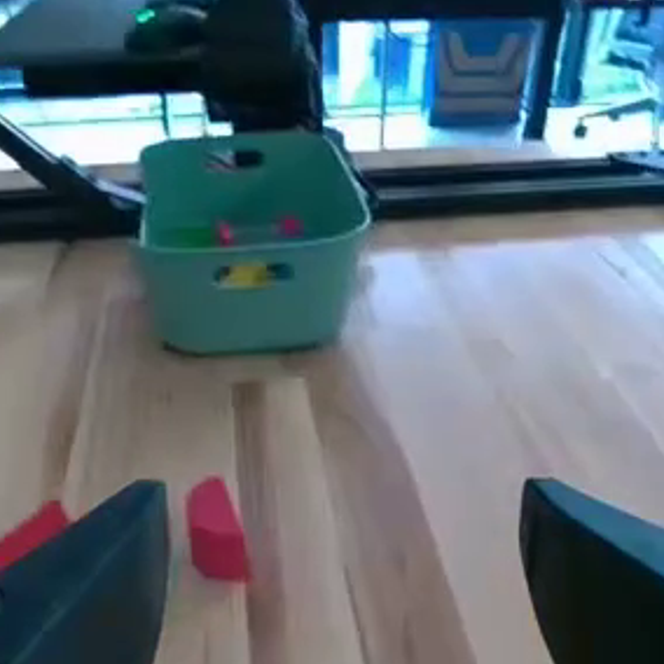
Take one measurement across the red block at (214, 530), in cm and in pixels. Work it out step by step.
Physical span ≈ 4.2 cm
Opposite edges: (206, 481), (223, 577)
Span in the image = √((223 - 206)² + (577 - 481)²) = 97 px
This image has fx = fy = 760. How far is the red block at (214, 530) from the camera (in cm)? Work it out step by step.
Distance = focal length × physical span / span in the image = 760 × 4.2 / 97 = 32.9 cm
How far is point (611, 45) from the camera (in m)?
3.242
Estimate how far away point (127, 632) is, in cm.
8.7
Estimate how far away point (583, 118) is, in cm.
330.2
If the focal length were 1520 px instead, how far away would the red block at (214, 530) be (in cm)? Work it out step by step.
Distance = focal length × physical span / span in the image = 1520 × 4.2 / 97 = 65.8 cm
